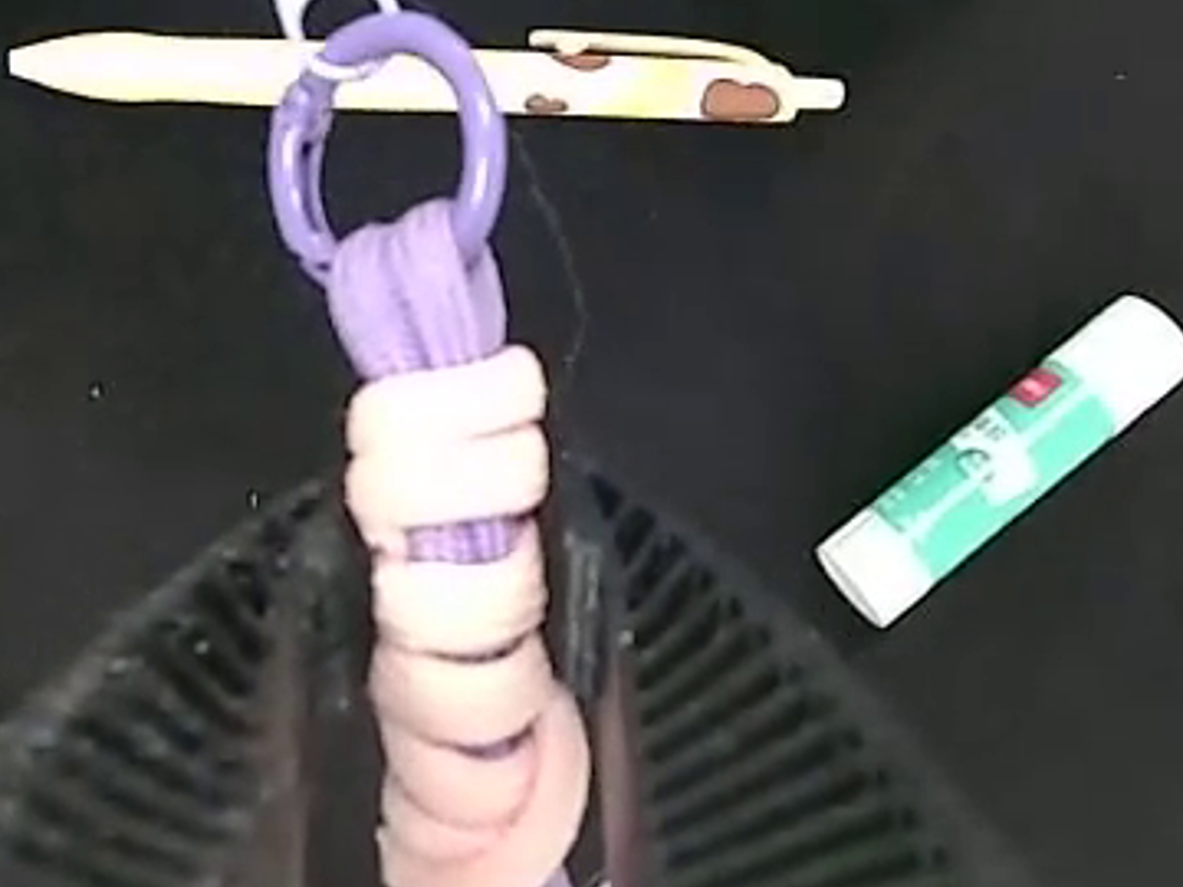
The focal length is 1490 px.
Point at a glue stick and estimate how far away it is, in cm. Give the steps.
Pixel: (1010, 454)
Edges: (842, 595), (1171, 323)
Size in pixels = √((1171 - 842)² + (595 - 323)²) = 427 px
Real size ≈ 9.0 cm
Depth = focal length · real size / size in pixels = 1490 · 9.0 / 427 = 31.4 cm
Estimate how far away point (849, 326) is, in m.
0.297
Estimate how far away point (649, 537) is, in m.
0.123
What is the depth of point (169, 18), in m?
0.252
